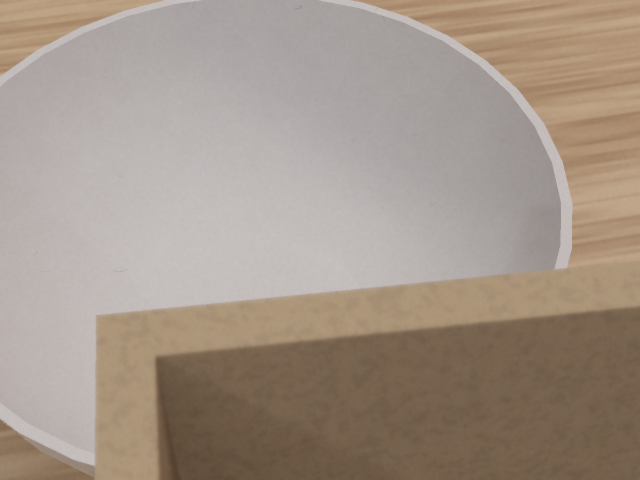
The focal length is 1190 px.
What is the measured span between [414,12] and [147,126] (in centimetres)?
13.8

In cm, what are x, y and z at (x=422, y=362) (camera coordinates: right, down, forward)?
(1.5, 1.8, 17.1)

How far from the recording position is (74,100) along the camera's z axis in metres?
0.38

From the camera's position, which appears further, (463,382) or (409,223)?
(409,223)

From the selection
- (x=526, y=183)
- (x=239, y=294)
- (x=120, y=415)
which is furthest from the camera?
(x=239, y=294)

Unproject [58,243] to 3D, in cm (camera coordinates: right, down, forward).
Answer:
(-8.2, 0.1, 37.2)

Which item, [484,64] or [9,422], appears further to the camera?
[484,64]

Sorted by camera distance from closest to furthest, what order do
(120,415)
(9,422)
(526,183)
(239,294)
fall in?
(120,415)
(9,422)
(526,183)
(239,294)

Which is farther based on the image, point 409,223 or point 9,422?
point 409,223

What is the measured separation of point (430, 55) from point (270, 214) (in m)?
0.08

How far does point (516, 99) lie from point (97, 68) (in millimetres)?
133

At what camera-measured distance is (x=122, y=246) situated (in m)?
0.39

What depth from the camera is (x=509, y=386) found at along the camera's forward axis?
17.8 centimetres

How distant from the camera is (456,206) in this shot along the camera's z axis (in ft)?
1.22

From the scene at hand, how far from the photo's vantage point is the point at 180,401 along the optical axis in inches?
6.74

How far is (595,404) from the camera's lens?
185 mm

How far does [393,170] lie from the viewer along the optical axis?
0.39m

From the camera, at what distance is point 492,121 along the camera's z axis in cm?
35.9

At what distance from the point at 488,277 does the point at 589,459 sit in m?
0.05

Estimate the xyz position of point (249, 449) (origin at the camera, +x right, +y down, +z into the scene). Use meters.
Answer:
(-0.011, 0.032, 0.183)

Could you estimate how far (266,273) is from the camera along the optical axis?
38.5 centimetres

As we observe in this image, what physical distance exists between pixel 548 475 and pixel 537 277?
0.05 m
